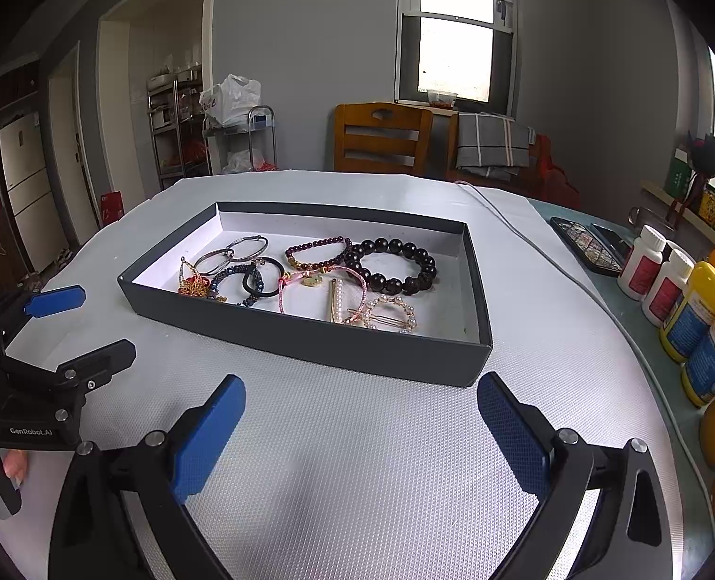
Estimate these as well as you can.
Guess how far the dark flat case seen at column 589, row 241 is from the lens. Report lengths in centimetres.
Depth: 34.2 cm.
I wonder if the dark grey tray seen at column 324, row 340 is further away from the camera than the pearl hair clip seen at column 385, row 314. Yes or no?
No
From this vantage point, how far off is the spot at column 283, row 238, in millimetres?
The camera is 315 mm from the spot at column 283, row 238.
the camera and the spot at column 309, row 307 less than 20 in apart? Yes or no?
Yes
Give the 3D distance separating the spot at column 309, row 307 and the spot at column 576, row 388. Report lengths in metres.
Close to 0.219 m.
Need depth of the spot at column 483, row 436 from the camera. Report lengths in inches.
5.5 in.
